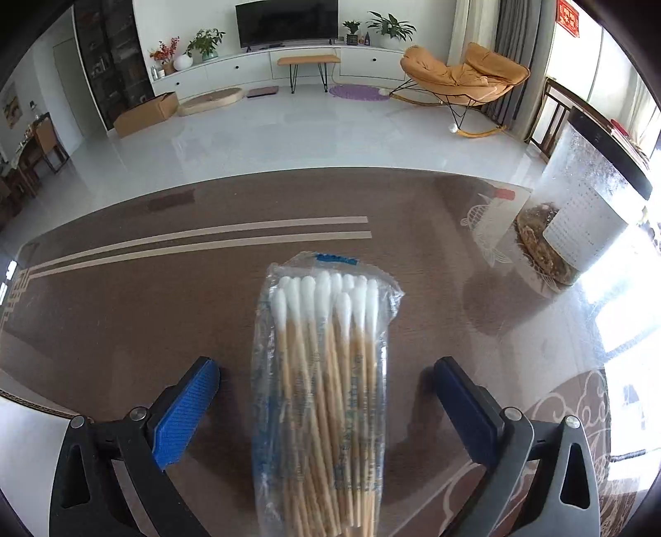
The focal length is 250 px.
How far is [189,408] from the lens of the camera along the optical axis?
0.249 ft

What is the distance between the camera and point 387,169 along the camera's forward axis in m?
0.18

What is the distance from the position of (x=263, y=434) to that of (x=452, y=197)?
0.18 meters

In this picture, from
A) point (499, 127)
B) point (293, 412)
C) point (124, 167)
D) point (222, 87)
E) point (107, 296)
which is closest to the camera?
point (293, 412)

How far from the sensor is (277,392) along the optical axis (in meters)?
0.08

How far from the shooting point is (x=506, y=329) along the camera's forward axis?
0.11 metres

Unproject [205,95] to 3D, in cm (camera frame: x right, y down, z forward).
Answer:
(-110.2, -176.9, 166.8)

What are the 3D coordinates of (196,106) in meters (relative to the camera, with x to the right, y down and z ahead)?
(-1.058, -1.481, 1.507)

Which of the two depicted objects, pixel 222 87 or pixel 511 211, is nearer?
pixel 511 211

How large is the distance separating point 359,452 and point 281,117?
5.709 feet

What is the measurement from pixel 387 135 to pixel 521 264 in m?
1.37

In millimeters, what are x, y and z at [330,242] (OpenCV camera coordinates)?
(3, -24, 139)

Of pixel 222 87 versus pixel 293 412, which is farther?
pixel 222 87

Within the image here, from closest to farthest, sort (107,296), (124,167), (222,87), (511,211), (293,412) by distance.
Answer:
(293,412), (107,296), (511,211), (124,167), (222,87)

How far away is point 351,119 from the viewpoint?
1.32 m

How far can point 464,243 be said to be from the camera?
0.461 feet

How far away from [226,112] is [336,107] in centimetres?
83.5

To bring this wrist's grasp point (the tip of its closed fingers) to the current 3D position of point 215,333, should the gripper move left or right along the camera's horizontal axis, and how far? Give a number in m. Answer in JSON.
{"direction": "left", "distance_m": 0.052}

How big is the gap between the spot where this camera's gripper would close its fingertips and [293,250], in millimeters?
57

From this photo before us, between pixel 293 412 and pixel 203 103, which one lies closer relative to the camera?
pixel 293 412

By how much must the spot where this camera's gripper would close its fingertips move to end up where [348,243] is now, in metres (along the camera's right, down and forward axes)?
(0.014, -0.059, 0.009)

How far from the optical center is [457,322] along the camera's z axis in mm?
114

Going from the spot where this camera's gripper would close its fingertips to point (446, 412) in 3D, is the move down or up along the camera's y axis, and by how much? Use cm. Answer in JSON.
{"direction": "down", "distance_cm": 2.0}

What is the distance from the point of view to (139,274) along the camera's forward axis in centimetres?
13.1

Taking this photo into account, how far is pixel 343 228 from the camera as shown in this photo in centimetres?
14.5

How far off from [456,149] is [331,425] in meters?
1.57

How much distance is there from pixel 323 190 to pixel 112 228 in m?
0.18
